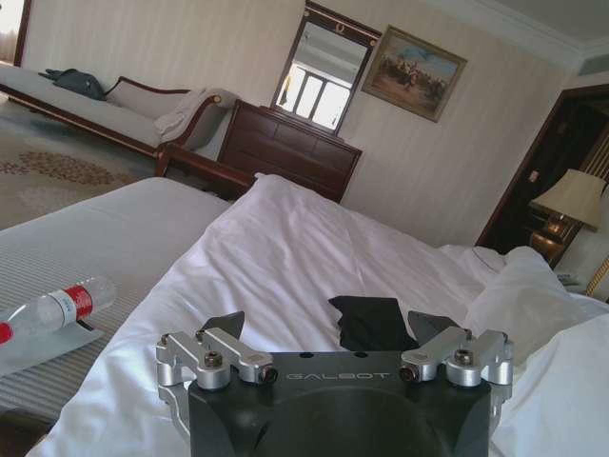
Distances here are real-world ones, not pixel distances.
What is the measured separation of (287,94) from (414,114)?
1217 mm

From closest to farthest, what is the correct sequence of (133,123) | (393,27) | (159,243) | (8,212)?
(159,243) < (8,212) < (133,123) < (393,27)

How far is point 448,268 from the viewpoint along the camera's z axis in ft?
4.976

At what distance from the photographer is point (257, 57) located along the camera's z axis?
3452mm

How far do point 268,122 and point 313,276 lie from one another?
8.308 ft

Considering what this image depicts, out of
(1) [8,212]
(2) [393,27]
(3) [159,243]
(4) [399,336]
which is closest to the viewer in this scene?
(4) [399,336]

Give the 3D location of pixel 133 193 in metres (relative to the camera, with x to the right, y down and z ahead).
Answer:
(-0.646, -0.150, 1.400)

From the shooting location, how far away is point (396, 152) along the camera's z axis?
3.673 metres

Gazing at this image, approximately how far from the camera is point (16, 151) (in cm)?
249.1

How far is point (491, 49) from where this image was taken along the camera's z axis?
3.405 meters

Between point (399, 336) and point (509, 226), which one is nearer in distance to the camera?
point (399, 336)

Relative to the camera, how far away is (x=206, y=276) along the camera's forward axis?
66.4 cm

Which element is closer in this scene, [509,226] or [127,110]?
[127,110]

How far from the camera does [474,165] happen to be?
368.8 cm

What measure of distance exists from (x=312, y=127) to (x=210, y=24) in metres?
1.305

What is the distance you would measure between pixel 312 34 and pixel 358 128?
0.926m

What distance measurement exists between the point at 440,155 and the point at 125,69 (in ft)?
10.225

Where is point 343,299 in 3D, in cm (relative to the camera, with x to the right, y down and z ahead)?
(7.9, 13.8, 78.7)

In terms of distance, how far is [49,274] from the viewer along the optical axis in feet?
2.567

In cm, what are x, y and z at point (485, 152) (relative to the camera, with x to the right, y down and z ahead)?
(175.8, -79.3, 365.5)

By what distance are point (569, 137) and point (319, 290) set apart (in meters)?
3.616

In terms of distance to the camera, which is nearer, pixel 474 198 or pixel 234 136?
pixel 234 136

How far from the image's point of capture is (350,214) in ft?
5.649
